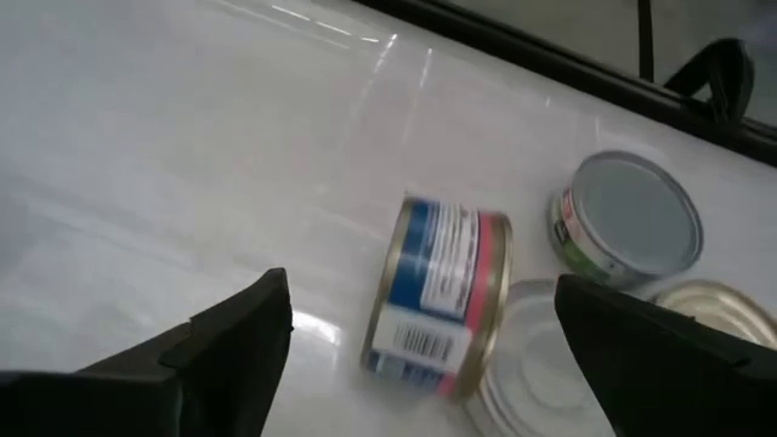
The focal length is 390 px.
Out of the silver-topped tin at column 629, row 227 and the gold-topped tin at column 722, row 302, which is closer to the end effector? It's the silver-topped tin that's closer.
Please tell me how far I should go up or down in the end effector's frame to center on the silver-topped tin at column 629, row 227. It's 2.5 cm down in the gripper's frame.
